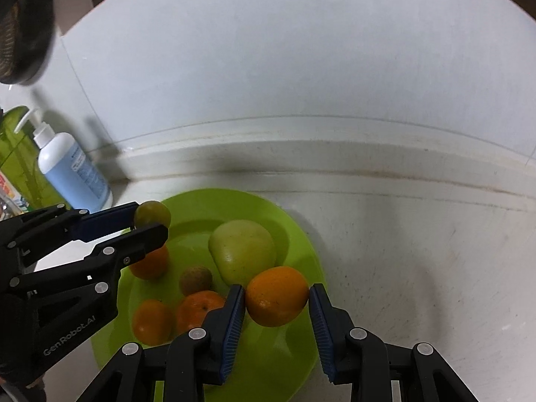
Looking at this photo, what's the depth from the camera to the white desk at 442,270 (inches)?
That's 7 in.
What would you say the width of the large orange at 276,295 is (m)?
Something like 0.03 m.
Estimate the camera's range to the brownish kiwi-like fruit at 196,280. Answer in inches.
I'd estimate 6 in.
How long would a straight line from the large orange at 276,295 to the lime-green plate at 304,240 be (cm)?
Estimated: 8 cm.
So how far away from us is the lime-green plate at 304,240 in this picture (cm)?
The lime-green plate at 304,240 sits about 18 cm away.
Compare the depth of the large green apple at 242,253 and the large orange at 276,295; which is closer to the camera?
The large orange is nearer.
